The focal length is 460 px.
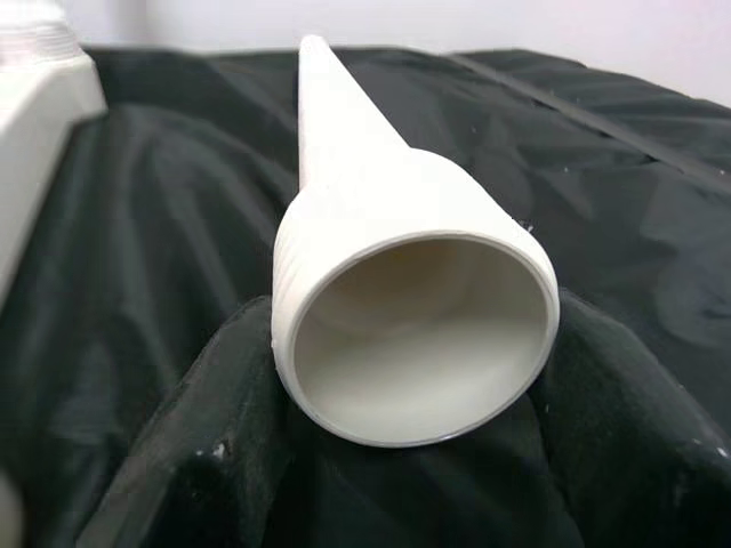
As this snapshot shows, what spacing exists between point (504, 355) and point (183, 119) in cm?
25.2

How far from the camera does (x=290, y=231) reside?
84 millimetres

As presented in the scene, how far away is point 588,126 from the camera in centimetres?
26.8

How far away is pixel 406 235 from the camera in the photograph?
0.062 m

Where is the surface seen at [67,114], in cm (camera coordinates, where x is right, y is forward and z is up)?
(-17.2, 26.5, 8.4)

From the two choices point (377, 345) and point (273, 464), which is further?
point (377, 345)

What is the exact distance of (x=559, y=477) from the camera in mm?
74

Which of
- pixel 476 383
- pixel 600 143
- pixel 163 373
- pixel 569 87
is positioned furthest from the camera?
pixel 569 87

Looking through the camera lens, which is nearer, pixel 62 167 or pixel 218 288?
pixel 218 288

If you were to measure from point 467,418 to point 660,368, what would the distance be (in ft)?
0.103

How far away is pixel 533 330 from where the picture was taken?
0.250 feet

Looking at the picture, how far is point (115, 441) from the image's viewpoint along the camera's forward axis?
96mm

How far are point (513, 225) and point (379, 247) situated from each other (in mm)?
21

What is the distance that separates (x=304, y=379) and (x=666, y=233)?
14.2cm

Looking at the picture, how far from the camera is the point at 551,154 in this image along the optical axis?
23.2 centimetres

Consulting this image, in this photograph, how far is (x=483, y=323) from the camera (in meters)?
0.088

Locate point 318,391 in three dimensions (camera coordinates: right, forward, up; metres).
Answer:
(-0.009, 0.079, -0.022)

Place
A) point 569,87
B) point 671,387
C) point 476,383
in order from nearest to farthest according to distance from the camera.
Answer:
point 671,387 < point 476,383 < point 569,87

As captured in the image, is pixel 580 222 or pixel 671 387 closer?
pixel 671 387

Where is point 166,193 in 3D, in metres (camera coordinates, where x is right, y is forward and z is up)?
(-0.083, 0.191, 0.028)

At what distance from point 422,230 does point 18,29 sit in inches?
13.02

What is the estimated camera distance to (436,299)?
100mm

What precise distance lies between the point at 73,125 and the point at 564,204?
26.7cm
